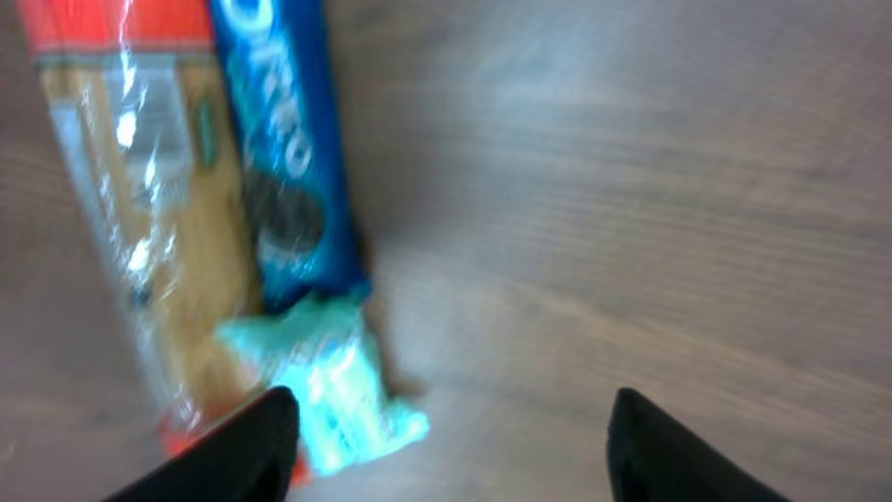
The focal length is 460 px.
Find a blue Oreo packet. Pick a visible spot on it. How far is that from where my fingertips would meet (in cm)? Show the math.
Where the fingertips would meet: at (443, 412), depth: about 9.5 cm
Blue Oreo packet: at (268, 29), depth: about 18.4 cm
Ahead = object depth - fingertip depth = 18.4 - 9.5 = 8.9 cm
Right of the fingertips: about -7.3 cm
Down from the fingertips: about -12.4 cm
Total distance = sqrt(ahead^2 + right^2 + down^2) = sqrt(8.9^2 + (-7.3)^2 + (-12.4)^2) = 16.9 cm
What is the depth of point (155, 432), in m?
0.300
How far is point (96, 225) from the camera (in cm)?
20.7
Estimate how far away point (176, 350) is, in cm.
21.8
